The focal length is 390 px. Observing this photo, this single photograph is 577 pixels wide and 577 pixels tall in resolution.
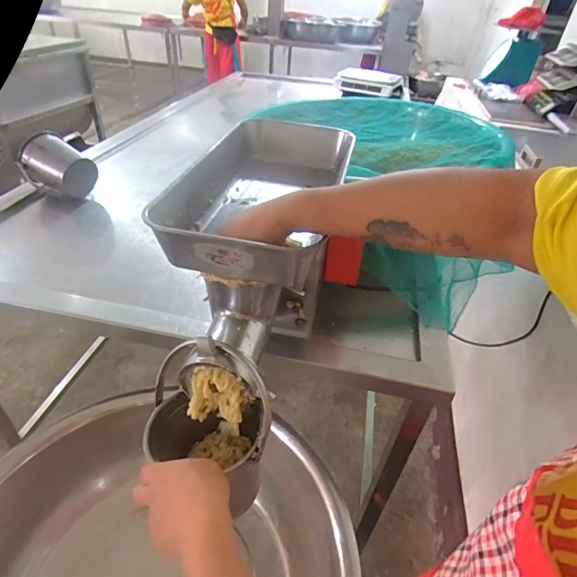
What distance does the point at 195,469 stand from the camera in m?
0.375

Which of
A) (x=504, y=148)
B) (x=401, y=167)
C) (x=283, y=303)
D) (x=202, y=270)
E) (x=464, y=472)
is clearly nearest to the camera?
(x=202, y=270)

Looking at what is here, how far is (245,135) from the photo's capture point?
0.673 metres

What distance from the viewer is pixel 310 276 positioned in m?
0.564

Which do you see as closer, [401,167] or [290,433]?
[290,433]

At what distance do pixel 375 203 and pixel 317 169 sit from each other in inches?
14.16

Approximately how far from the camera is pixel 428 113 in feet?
3.770

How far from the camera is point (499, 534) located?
222 millimetres

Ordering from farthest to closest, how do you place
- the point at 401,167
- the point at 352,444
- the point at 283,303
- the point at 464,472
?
the point at 352,444 > the point at 464,472 > the point at 401,167 > the point at 283,303

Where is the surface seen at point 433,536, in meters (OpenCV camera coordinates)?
(0.443, 0.756, 1.199)

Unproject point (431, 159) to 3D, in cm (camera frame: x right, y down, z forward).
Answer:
(36.5, -33.0, 100.5)

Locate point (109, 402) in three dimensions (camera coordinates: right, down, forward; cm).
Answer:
(-34.5, 21.9, 75.7)

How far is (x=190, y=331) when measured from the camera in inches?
26.30

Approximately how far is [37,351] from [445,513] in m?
1.596

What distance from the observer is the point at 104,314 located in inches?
26.30

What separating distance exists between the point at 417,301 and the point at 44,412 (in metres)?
1.138

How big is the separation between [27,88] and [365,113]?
1842mm

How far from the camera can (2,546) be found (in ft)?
2.028

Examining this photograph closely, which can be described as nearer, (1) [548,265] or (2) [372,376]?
(1) [548,265]

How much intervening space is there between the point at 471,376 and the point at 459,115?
2.418 feet

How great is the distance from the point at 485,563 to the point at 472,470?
1084mm

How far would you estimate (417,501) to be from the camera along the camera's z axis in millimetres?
1248
